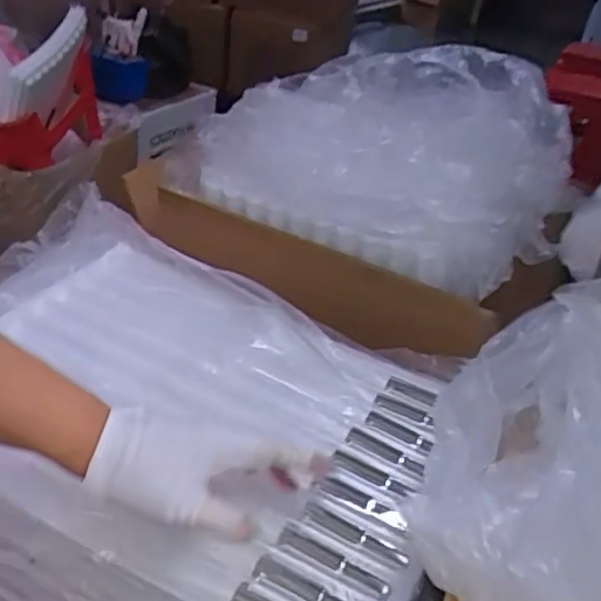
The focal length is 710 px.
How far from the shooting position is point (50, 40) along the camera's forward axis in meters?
1.670

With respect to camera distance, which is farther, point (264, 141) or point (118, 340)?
point (264, 141)

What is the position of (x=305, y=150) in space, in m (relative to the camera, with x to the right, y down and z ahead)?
(0.004, -0.150, 0.723)

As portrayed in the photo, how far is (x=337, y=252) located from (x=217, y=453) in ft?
1.103

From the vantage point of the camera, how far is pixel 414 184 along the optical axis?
0.686 meters

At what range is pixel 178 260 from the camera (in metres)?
0.716

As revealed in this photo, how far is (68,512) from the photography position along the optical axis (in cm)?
47.4

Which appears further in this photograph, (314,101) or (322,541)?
(314,101)

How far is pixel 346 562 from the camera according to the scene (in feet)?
1.542

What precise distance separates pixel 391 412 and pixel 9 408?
324 mm

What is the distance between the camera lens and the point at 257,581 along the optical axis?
0.449 metres

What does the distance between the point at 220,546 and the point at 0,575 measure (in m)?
0.178

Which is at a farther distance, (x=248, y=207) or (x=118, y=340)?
(x=248, y=207)

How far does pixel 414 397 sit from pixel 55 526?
1.046ft

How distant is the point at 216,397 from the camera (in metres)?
0.595

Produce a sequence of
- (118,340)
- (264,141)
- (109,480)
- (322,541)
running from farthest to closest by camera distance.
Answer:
1. (264,141)
2. (118,340)
3. (322,541)
4. (109,480)

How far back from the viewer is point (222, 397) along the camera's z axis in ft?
1.946

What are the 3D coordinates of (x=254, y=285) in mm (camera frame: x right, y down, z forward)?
(-44, -14, 673)

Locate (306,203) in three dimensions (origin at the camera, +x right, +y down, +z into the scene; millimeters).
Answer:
(6, -97, 718)

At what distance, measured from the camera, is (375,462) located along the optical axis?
0.549 metres

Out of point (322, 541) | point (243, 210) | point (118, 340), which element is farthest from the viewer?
point (243, 210)

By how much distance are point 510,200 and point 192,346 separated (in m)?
0.344

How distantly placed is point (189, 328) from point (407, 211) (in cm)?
22.4
